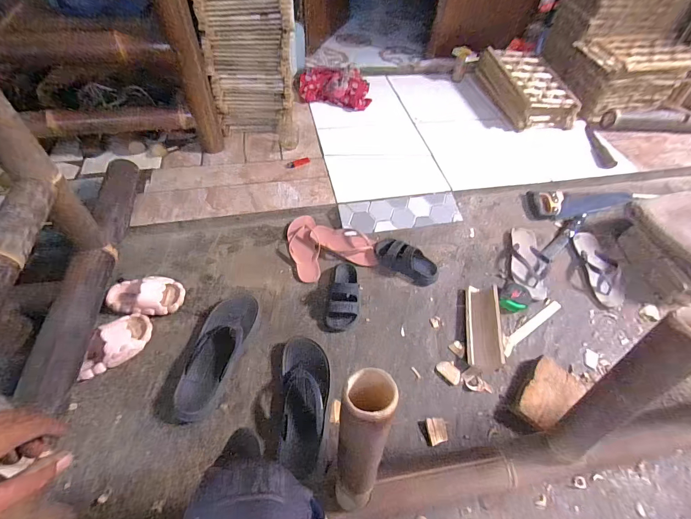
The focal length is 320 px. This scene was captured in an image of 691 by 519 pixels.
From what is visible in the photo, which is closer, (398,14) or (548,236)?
(548,236)

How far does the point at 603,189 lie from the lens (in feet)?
3.591

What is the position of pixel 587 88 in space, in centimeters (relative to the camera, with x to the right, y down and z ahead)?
(91.8, -64.7, 120.9)

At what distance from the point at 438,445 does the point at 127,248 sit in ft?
2.986

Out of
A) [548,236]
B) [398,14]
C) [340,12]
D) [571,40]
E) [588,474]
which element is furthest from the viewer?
[340,12]

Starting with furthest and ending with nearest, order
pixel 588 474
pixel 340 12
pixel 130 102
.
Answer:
pixel 340 12
pixel 130 102
pixel 588 474

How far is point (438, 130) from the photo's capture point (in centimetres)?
124.0

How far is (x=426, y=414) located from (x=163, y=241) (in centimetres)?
82.0

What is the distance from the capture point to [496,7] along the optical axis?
137.2 centimetres

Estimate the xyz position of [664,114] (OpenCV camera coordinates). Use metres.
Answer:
(1.198, -0.542, 1.197)

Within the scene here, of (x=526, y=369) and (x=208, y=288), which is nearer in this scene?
(x=526, y=369)

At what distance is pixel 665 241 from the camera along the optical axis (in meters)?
0.861

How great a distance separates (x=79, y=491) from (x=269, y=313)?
472 millimetres

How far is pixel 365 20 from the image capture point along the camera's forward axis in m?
1.621

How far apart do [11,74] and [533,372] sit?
1.615m

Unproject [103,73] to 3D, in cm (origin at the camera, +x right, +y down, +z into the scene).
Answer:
(-79.3, -60.8, 104.4)

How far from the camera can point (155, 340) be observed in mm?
747

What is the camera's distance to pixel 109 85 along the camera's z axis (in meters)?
1.068

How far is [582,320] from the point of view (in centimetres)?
89.0

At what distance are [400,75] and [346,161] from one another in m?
0.622

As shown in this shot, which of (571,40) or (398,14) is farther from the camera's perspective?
(398,14)

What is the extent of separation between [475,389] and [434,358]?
11.1 cm

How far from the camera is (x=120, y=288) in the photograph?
788 millimetres
